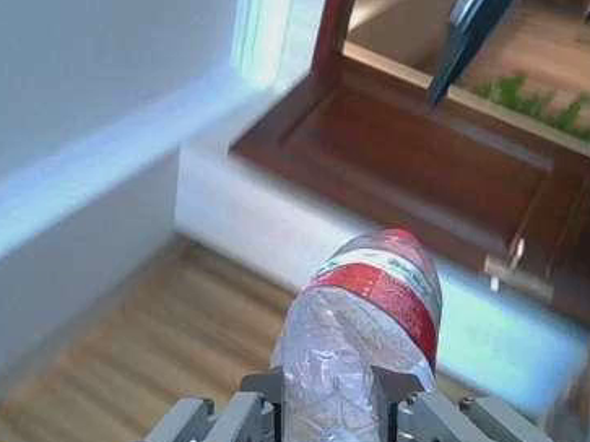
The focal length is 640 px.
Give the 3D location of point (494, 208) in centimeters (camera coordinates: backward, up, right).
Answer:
(-176.0, 3.3, 55.0)

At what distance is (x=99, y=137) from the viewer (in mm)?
1785

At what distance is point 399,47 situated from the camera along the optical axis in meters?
2.071

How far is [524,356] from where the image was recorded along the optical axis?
1.698 metres

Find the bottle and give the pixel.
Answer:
[360, 332]

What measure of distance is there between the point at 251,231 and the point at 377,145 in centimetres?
47.8

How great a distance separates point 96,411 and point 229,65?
3.927ft

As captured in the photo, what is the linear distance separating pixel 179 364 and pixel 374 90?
3.385 ft

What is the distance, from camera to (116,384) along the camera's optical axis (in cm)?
182.2

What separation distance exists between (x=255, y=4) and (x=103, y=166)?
0.746m

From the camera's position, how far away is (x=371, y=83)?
79.26 inches

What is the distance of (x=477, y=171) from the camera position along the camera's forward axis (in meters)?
1.843

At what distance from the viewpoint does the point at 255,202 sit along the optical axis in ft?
6.397

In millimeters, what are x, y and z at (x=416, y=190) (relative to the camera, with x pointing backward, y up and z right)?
(-1804, 84, 343)

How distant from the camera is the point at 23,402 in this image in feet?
5.668
